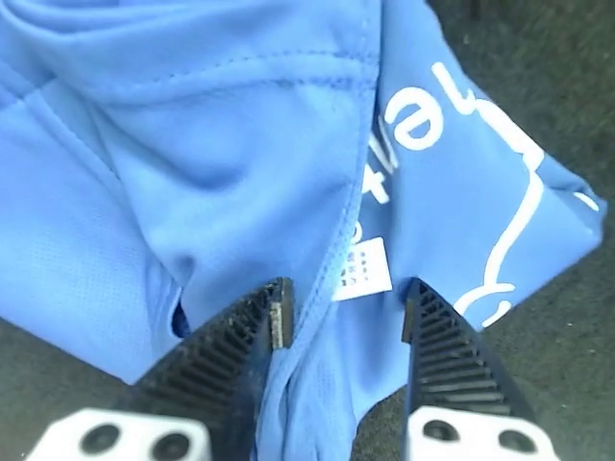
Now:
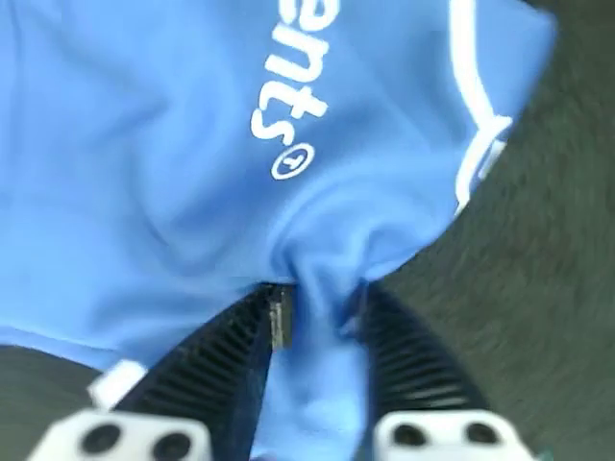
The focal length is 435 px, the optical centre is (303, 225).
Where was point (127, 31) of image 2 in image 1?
[472, 235]
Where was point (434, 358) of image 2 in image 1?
on the gripper
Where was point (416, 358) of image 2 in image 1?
on the gripper
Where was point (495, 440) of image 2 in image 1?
on the gripper
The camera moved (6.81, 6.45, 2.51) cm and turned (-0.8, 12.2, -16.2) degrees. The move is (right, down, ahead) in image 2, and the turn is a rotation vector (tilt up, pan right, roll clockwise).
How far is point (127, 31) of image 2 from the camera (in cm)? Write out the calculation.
In image 1: (472, 235)
Lens distortion: small
Without the rotation = (472, 235) rotated by (0.8, -12.2, 16.2) degrees = (365, 260)
Shift in x = 365 - 127 = 238 px
Pixels from centre = 365 - 303 = 62 px
Depth = (focal length × move right - pixels from centre × move ahead) / shift = (435 × 6.81 - 62 × 2.51) / 238 = (2962.35 - 155.62) / 238 = 2806.73 / 238 = 11.8 cm
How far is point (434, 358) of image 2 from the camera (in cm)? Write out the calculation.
In image 1: it moves with the camera, so can't triangulate
Depth ≈ 9.6 cm
